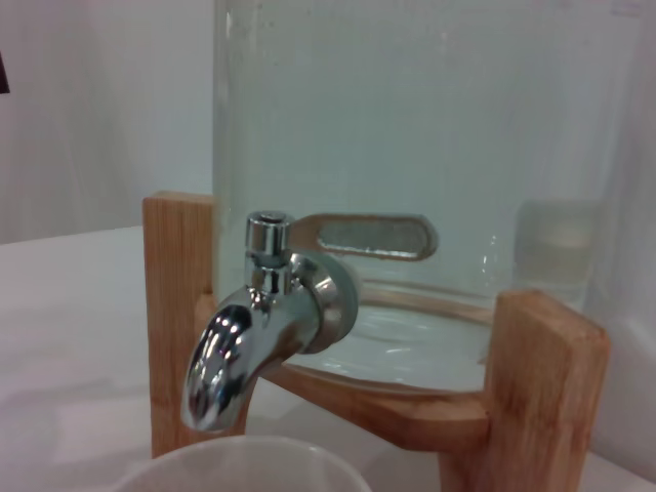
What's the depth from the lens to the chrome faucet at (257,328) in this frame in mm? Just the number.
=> 172
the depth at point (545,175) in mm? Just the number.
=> 227
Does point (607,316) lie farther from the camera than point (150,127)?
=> No.
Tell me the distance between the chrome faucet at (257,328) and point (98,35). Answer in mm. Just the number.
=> 676
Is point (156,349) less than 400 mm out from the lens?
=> Yes.
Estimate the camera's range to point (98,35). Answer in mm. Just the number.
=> 735
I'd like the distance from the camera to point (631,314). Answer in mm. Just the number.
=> 341
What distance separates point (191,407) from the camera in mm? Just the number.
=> 166
